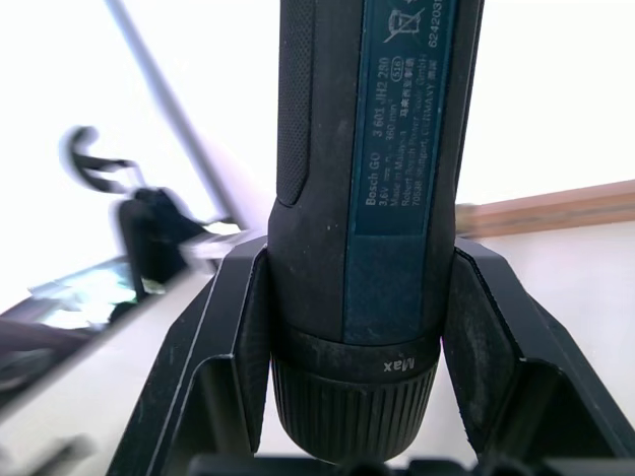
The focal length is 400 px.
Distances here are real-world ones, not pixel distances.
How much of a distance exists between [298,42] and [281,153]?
0.019 m

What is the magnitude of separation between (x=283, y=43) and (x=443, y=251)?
0.046 m

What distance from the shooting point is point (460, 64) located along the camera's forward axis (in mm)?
62

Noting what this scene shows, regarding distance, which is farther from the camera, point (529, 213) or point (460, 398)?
point (529, 213)

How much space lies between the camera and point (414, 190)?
66mm

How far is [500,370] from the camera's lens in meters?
0.062

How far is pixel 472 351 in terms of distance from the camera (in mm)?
70

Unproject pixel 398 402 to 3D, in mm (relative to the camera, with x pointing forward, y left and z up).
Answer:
(80, -16, -33)

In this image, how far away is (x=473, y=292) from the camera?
2.72 inches

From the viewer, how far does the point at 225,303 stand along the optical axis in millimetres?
66

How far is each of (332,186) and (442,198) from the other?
0.019m

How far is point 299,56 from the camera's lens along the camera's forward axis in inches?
2.54

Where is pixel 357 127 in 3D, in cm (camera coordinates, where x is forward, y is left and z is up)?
(6.3, -0.6, 1.7)

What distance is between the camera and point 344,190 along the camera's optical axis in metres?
0.066

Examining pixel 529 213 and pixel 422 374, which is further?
pixel 529 213

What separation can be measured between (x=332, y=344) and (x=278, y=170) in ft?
0.112

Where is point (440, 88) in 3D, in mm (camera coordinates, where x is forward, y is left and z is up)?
(62, -19, 24)

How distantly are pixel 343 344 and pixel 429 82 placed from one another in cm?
4.8

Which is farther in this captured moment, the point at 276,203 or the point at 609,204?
the point at 609,204

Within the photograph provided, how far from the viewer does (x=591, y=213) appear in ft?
1.469
